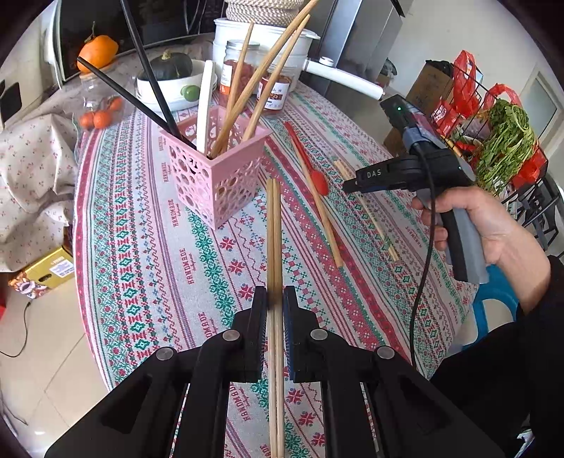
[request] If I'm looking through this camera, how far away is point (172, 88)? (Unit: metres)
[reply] 0.279
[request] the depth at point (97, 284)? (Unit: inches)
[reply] 6.7
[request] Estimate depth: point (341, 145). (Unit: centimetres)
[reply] 38.3
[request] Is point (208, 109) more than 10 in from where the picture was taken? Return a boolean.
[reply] False
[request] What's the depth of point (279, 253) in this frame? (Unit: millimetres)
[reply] 138
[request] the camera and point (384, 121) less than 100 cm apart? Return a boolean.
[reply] False
